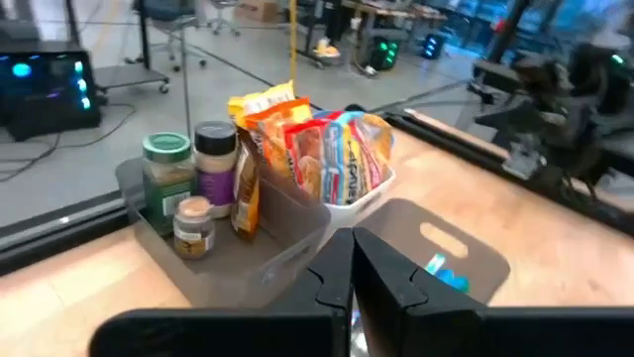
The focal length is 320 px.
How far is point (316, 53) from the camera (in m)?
4.38
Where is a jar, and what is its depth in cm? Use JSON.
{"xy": [214, 137], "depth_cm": 34.0}
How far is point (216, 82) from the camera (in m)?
3.15
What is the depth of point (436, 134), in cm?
77.6
